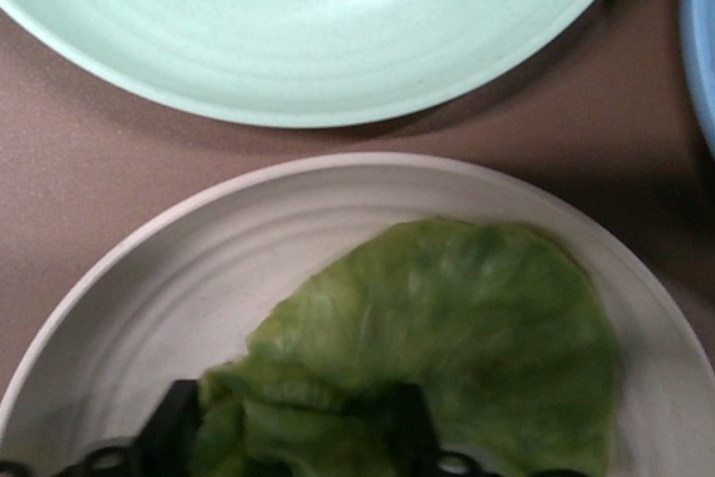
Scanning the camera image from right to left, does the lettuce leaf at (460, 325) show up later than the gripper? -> no
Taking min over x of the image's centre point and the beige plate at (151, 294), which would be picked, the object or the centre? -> the object
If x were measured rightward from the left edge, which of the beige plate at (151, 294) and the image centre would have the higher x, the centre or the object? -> the centre
